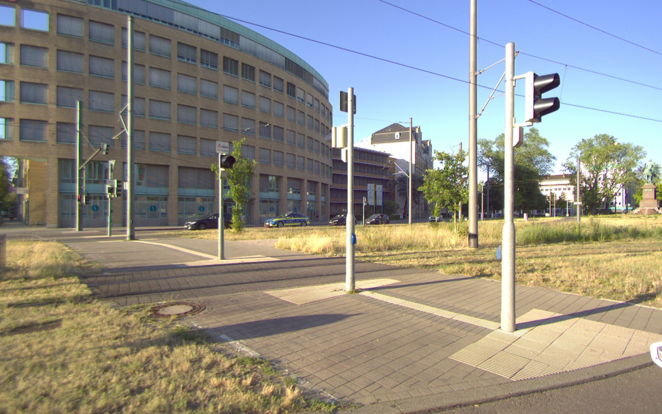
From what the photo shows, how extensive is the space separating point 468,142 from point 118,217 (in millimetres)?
36845

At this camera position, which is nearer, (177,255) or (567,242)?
(177,255)

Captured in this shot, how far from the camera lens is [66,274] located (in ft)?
24.3

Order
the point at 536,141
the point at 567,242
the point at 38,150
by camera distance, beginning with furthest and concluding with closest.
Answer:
the point at 536,141 → the point at 38,150 → the point at 567,242

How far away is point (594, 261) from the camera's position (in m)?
9.69

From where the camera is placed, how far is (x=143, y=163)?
39.0 meters

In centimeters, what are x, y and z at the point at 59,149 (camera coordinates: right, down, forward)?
(-2731, -557, 3487)

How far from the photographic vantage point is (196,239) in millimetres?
15762

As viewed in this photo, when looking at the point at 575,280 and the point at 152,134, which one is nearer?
the point at 575,280

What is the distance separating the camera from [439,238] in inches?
616

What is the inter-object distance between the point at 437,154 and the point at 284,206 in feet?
119

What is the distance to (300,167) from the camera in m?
55.9

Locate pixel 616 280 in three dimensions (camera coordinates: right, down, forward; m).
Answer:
(5.97, 1.47, 7.09)

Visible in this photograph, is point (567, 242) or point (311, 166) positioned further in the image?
point (311, 166)

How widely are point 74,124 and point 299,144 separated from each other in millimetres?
29335

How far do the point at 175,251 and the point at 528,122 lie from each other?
1066cm

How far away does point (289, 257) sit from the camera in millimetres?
10117

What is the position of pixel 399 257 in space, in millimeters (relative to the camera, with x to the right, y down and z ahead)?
(2132, 1513, 10635)

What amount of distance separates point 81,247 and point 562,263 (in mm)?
15206

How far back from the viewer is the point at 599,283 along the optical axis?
7003mm

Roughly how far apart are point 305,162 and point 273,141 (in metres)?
8.40

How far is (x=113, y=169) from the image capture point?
3696 centimetres

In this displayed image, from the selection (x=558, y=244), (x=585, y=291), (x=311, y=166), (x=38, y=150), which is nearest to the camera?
(x=585, y=291)
